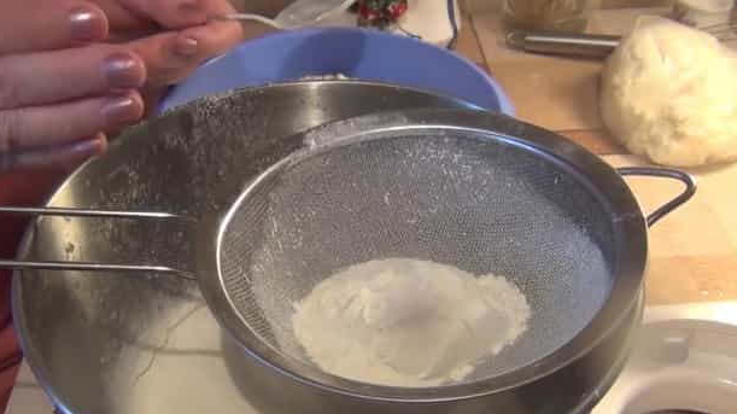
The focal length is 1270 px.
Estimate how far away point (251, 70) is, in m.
0.68
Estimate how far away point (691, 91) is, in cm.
64.9
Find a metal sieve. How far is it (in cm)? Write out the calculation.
Position in the image: (440, 222)
Edges: (202, 237), (690, 193)
Span in the image = √((690 - 202)² + (237 - 193)²) = 490 px
Physical span ≈ 21.5 cm
Distance from the camera = focal length · physical span / span in the image = 1270 · 21.5 / 490 = 55.7 cm
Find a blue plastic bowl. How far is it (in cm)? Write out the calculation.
Position in the image: (344, 62)
Edges: (173, 88), (498, 86)
Span in the image = √((498 - 173)² + (88 - 86)²) = 325 px
Physical span ≈ 17.5 cm
Distance from the camera = focal length · physical span / span in the image = 1270 · 17.5 / 325 = 68.4 cm
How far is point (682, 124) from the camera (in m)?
0.64
